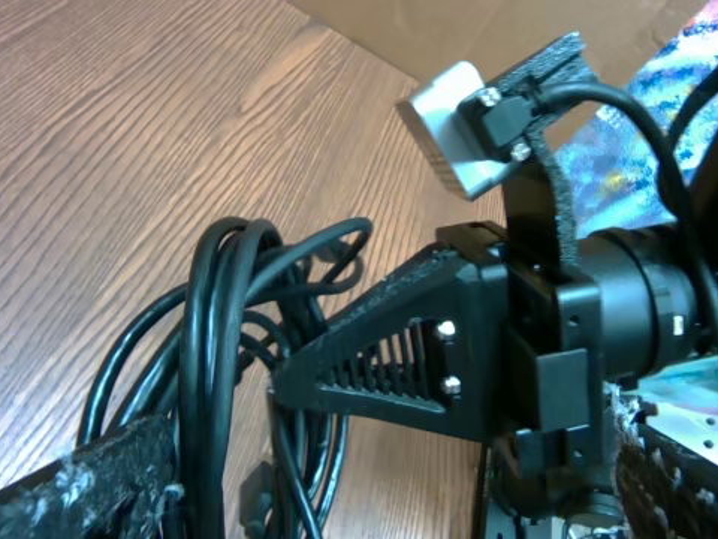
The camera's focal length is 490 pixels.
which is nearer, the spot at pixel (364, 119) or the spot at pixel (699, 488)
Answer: The spot at pixel (699, 488).
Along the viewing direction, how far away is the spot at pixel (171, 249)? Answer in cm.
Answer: Roughly 45.0 cm.
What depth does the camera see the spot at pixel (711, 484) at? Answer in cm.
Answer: Roughly 6.5 cm.
